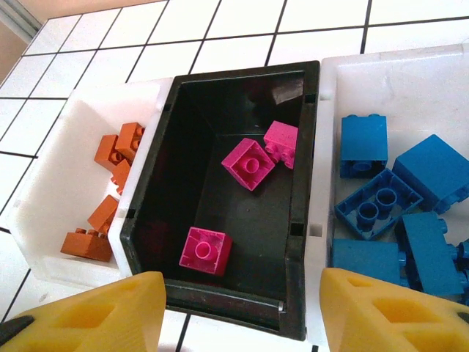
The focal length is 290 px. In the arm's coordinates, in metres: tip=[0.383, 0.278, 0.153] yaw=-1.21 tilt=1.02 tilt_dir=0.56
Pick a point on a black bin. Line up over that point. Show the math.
Black bin: at (212, 146)
Where the gripper would land: (289, 312)
Gap right in the picture ≈ -0.065 m
Gap up in the picture ≈ 0.158 m
Picture right, in the arm's axes = (cos(yaw), sin(yaw)) = (cos(-1.21), sin(-1.21)) = (0.353, -0.936)
Picture up, in the arm's axes = (-sin(yaw), cos(yaw)) = (0.936, 0.353)
Move = gap right * picture right + gap up * picture up = -0.065 * (0.353, -0.936) + 0.158 * (0.936, 0.353) = (0.125, 0.117) m
Target = tip + move = (0.383, 0.278) + (0.125, 0.117) = (0.508, 0.395) m
Distance to move = sqrt(0.125^2 + 0.117^2) = 0.171 m
Lined up to begin with (within 0.02 m)? 0.171 >= 0.02, so no
